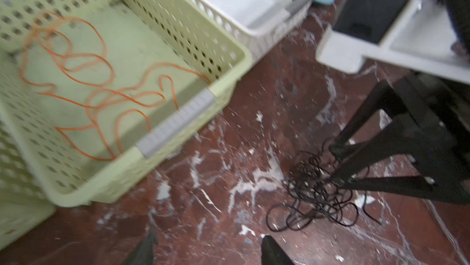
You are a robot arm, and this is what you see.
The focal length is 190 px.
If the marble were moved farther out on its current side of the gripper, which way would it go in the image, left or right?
right

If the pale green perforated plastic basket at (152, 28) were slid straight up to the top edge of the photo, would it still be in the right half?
no

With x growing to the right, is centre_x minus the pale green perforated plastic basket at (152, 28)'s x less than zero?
no

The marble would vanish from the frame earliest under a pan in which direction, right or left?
left

